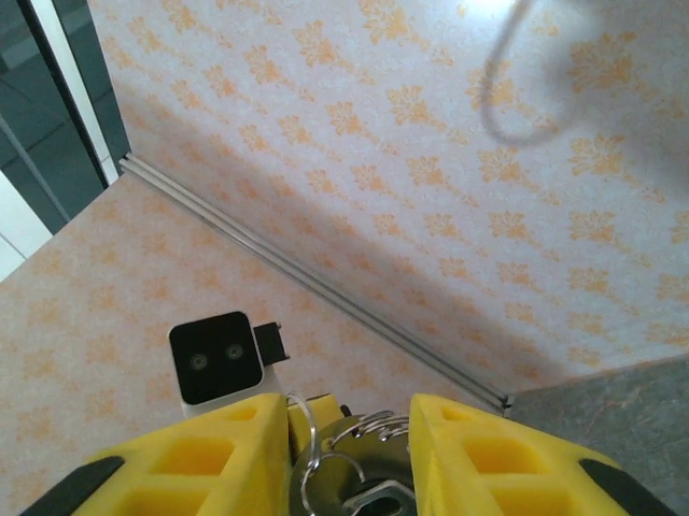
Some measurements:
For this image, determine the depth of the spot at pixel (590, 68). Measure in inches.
13.8 inches, roughly.

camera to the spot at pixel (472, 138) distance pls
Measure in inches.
18.1 inches from the camera.

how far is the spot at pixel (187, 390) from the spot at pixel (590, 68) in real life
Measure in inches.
It comes to 15.3 inches.

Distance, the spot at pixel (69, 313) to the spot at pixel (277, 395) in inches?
approx 32.9 inches

